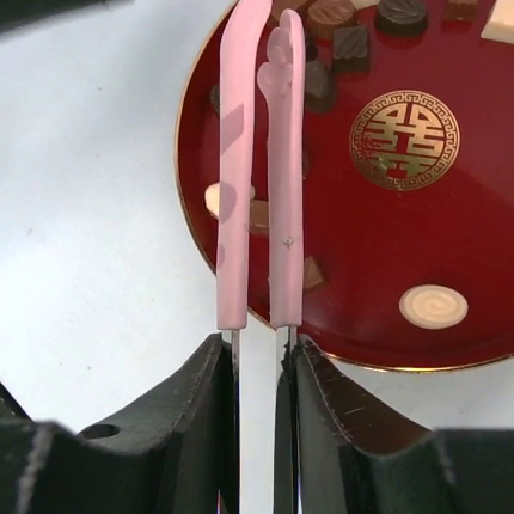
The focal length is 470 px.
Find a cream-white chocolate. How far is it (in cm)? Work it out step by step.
Position in the image: (433, 307)
Edge pixels: (399, 307), (467, 307)
Size in pixels = 467 - 399 = 68 px
True size: about 3.9 cm
Distance = focal length * true size / size in pixels = 470 * 3.9 / 68 = 27.0 cm
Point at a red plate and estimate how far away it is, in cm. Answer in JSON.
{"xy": [494, 232], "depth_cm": 28.8}
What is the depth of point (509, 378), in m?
0.28
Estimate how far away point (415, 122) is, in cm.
30.8
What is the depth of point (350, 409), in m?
0.09
